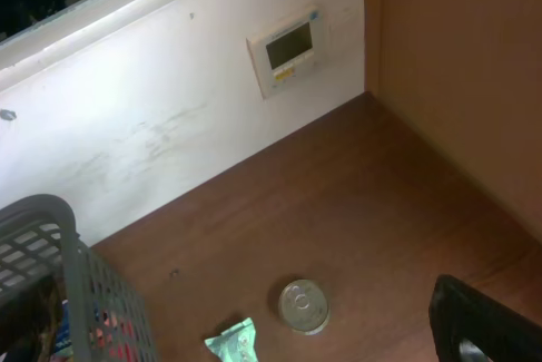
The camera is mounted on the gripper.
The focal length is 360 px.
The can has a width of 7.7 centimeters.
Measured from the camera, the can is 53.0 centimeters away.
